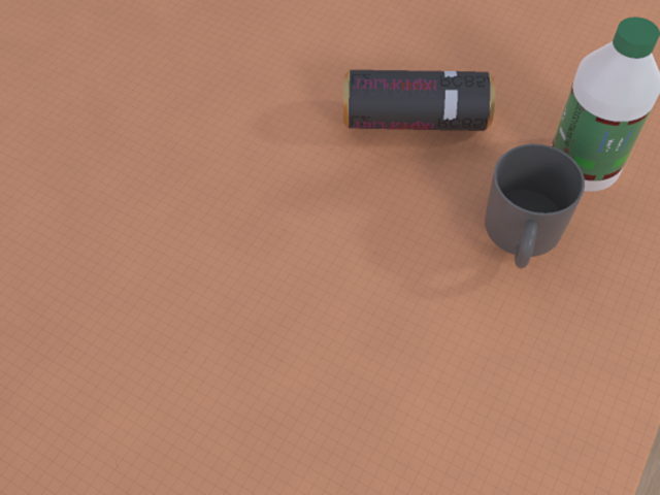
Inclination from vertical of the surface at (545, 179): 2 degrees
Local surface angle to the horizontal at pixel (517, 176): 88 degrees
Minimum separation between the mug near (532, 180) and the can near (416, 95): 60 mm
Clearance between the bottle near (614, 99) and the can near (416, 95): 56 mm
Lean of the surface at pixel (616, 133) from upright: 0 degrees
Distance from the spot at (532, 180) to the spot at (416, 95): 126 mm
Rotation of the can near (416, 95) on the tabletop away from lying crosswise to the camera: 3 degrees
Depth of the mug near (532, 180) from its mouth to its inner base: 57 mm
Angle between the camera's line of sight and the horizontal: 58 degrees
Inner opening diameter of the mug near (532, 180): 67 mm
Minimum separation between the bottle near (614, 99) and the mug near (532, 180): 24 mm
